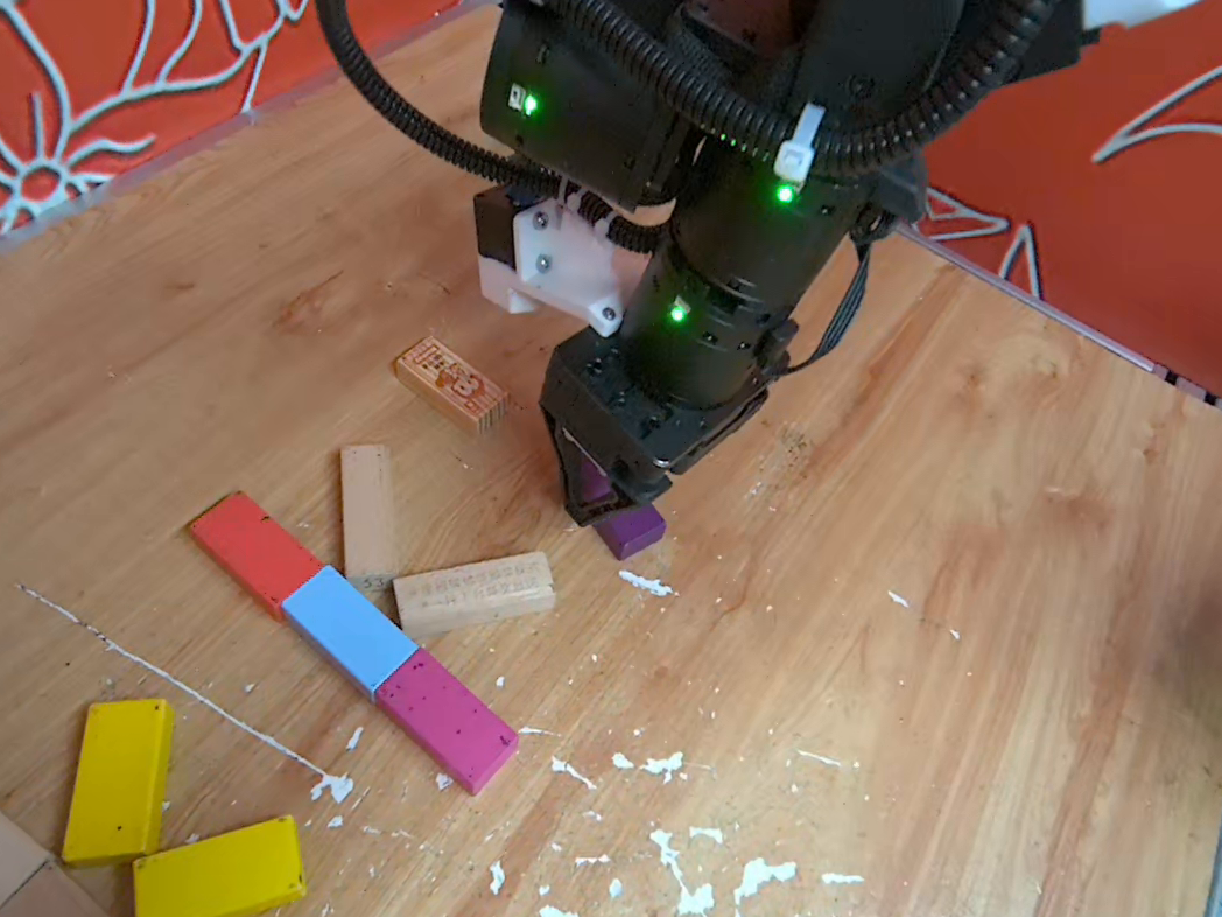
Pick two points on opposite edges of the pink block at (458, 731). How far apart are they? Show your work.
Physical span ≈ 6.2 cm
Edges: (394, 673), (500, 769)
Span in pixels = √((500 − 394)² + (769 − 673)²) = 143 px
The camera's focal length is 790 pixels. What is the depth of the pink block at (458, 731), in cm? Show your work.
Distance = focal length × physical span ÷ span in pixels = 790 × 6.2 ÷ 143 = 34.3 cm
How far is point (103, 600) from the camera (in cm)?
36.1
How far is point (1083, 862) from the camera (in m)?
0.367
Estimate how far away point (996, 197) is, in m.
0.638
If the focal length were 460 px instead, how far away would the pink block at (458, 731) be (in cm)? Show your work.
Distance = focal length × physical span ÷ span in pixels = 460 × 6.2 ÷ 143 = 19.9 cm
